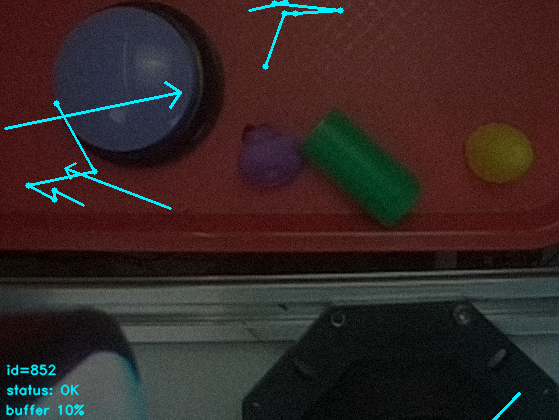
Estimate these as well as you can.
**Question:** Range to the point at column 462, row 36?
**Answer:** 11.6 inches

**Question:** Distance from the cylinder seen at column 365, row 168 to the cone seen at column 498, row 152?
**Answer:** 2.7 inches

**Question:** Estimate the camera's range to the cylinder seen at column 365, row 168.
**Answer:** 10.9 inches

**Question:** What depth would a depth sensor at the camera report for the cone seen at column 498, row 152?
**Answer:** 10.9 inches

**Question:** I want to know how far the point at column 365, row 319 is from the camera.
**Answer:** 11.5 inches

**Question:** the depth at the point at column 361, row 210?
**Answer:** 12.0 inches

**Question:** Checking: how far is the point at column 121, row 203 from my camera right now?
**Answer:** 12.5 inches

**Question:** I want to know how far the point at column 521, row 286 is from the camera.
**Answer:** 11.5 inches

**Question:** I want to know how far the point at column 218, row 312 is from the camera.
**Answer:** 12.3 inches

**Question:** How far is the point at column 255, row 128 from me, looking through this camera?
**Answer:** 11.7 inches

